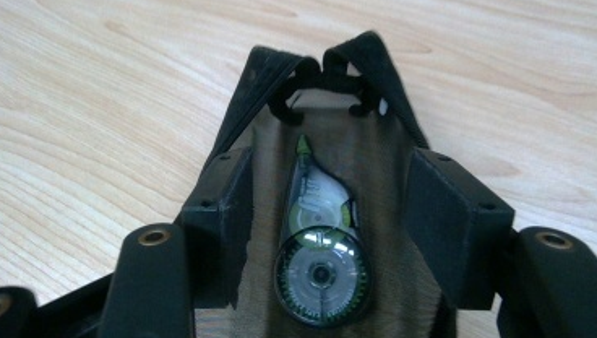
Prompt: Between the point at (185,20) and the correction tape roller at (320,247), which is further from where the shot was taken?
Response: point at (185,20)

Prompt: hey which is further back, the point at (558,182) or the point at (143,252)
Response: point at (558,182)

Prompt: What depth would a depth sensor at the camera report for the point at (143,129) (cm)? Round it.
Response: 23

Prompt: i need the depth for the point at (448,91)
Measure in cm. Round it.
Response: 21

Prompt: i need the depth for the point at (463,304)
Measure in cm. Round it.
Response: 8

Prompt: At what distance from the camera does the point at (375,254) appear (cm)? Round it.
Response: 18

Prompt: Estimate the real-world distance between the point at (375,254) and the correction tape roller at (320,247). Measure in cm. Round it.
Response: 3

